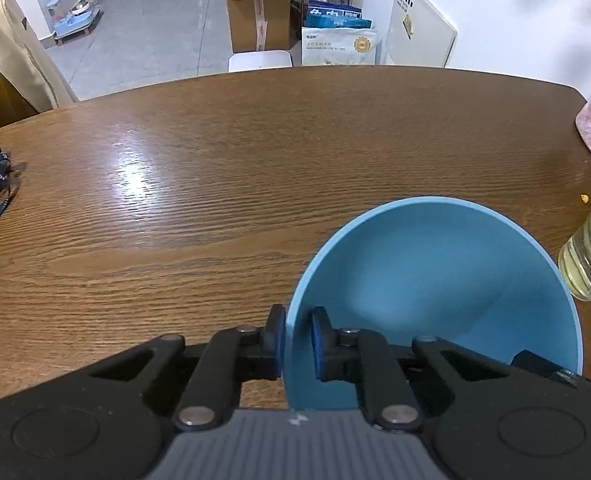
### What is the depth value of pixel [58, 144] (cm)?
30.8 cm

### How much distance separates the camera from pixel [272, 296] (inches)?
9.4 in

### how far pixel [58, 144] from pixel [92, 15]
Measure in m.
2.450 m

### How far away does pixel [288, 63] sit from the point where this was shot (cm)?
150.4 cm

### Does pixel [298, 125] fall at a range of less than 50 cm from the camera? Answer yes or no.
yes

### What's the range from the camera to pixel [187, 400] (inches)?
2.6 in

